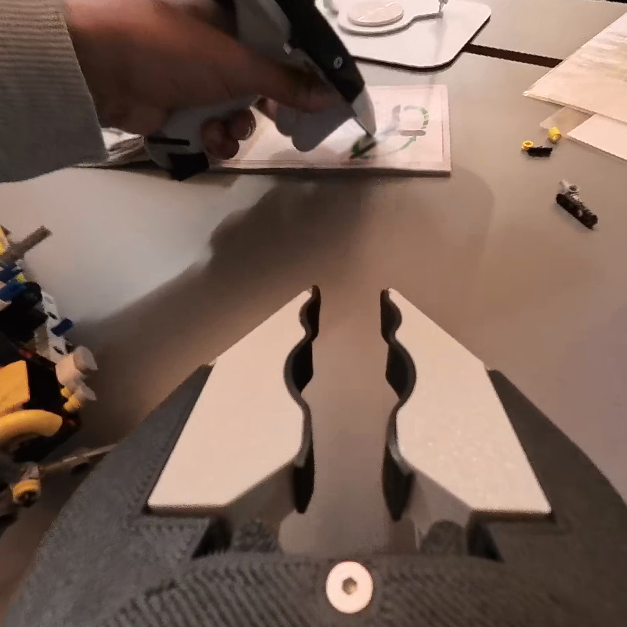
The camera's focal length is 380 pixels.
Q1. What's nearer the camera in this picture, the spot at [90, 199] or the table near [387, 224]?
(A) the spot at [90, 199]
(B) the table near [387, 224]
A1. B

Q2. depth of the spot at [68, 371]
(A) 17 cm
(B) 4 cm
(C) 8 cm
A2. A

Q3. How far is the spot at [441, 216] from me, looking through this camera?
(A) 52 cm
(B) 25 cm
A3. B

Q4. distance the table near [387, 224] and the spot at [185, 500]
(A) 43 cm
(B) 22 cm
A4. B

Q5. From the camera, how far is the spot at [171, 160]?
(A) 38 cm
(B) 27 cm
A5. B

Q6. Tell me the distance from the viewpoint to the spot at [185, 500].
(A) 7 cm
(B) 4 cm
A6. A

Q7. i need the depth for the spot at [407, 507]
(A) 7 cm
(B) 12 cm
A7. A

